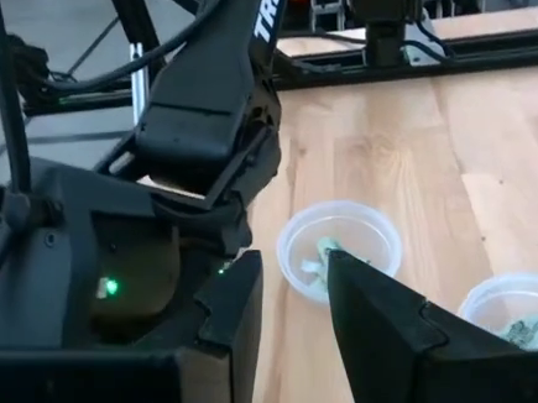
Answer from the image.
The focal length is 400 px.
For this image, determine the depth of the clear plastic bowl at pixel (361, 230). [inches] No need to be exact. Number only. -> 15
